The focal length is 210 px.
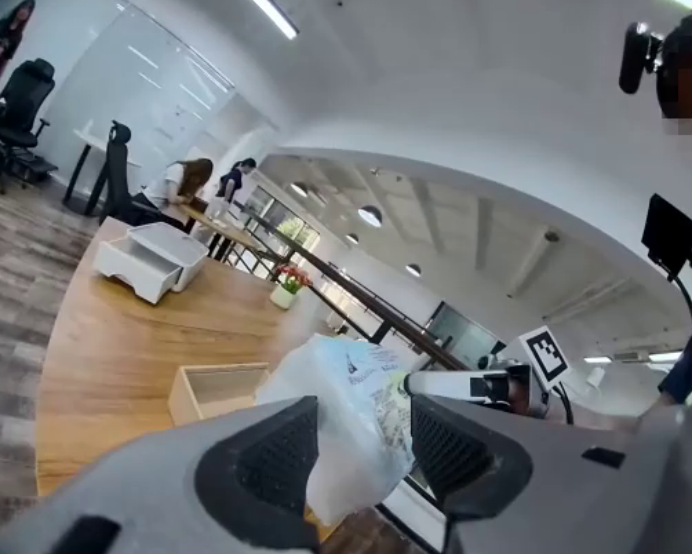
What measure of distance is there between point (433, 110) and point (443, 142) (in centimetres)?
57.8

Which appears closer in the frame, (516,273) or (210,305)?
(210,305)

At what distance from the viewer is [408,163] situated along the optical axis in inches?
68.84

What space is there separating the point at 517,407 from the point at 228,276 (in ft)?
3.133

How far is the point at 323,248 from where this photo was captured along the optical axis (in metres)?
6.992

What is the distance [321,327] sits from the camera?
0.976m

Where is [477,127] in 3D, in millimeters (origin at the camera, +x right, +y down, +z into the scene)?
(1118, -1350, 1426)

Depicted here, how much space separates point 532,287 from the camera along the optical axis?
3.964 metres

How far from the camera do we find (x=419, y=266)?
633.0cm

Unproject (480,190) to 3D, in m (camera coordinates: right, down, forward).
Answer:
(1.043, -0.704, 1.403)

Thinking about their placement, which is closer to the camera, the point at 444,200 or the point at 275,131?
the point at 275,131

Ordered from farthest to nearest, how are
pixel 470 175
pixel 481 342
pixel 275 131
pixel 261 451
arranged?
pixel 481 342 → pixel 275 131 → pixel 470 175 → pixel 261 451

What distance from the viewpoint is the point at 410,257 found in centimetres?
642.7

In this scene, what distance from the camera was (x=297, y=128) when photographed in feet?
10.484

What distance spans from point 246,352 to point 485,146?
80.26 inches

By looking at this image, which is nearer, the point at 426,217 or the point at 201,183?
the point at 201,183

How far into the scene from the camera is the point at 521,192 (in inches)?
43.21

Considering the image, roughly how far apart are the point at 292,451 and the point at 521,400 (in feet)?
0.715

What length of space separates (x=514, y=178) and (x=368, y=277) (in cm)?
602.0

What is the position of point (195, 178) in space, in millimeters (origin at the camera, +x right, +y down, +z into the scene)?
(-1286, -854, 1508)

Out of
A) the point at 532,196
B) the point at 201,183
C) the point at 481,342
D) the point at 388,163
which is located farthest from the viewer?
the point at 481,342

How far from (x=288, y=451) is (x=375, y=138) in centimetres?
253.8

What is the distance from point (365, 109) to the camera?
235.6cm
